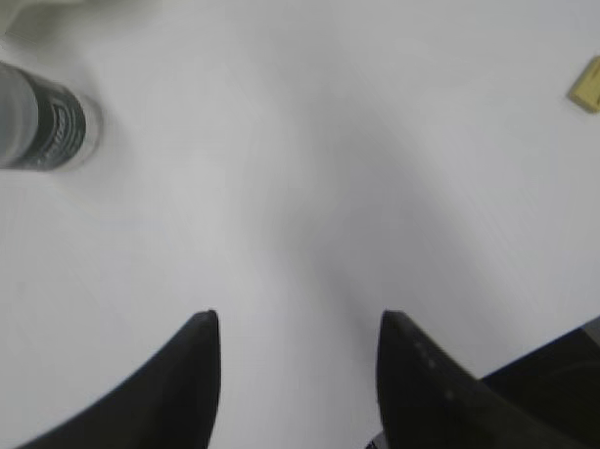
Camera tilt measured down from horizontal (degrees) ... 86
